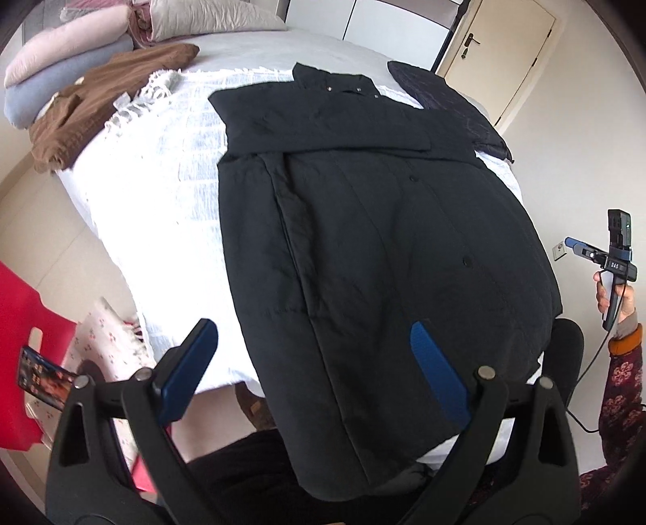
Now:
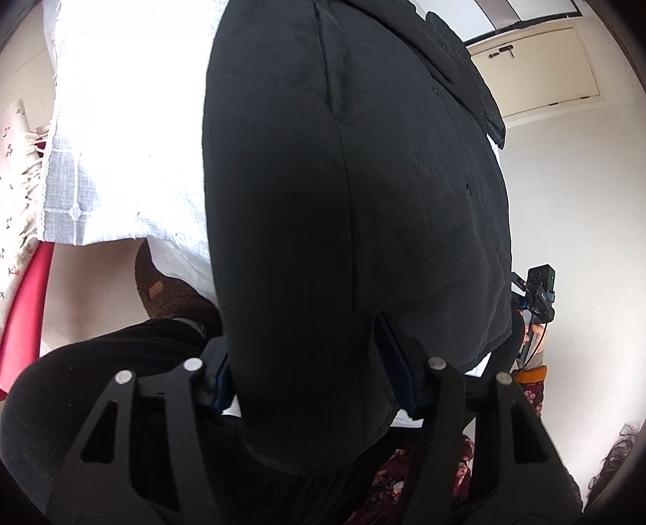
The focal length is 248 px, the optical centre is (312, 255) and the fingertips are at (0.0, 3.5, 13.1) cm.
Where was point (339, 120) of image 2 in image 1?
[314, 318]
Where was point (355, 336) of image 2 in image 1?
[343, 430]
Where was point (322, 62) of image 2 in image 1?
[295, 269]
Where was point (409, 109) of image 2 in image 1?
[380, 246]
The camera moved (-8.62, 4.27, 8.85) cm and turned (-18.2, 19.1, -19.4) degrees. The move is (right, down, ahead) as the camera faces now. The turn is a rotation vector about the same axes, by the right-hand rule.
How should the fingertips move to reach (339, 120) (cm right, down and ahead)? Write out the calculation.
Match in image 1: (314, 318)
Lens distortion: noticeable, but triangulation still works here
With the camera's turn undone = (314, 318) rotated by (18.2, -19.1, 19.4) degrees = (222, 223)
Shift in x = 222 − 339 = -117 px
Pixels from centre = 222 − 312 = -90 px
Depth = (focal length × move right − pixels from centre × move ahead) / shift = (248 × (-8.62) − (-90) × 8.85) / (-117) = (-2137.76 − (-796.5)) / (-117) = -1341.26 / (-117) = 11.5 cm
Right of the camera ≈ 1.4 cm
Down from the camera ≈ -7.1 cm
From the fingertips = (right, down, depth) − fingertips = (1.4, -7.1, 11.5) − (0.0, 3.5, 13.1) = (1.4, -10.6, -1.6) cm
Between the fingers? no
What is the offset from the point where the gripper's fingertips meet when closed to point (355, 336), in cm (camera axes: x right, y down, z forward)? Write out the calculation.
Match in image 1: (343, 430)
Lens distortion: noticeable, but triangulation still works here
With the camera's turn undone = (343, 430) rotated by (18.2, -19.1, 19.4) degrees = (220, 324)
Shift in x = 220 − 355 = -135 px
Pixels from centre = 220 − 312 = -92 px
Depth = (focal length × move right − pixels from centre × move ahead) / shift = (248 × (-8.62) − (-92) × 8.85) / (-135) = (-2137.76 − (-814.2)) / (-135) = -1323.56 / (-135) = 9.8 cm
Right of the camera ≈ 1.8 cm
Down from the camera ≈ 3.4 cm
From the fingertips = (right, down, depth) − fingertips = (1.8, 3.4, 9.8) − (0.0, 3.5, 13.1) = (1.8, -0.1, -3.3) cm
Between the fingers? maybe
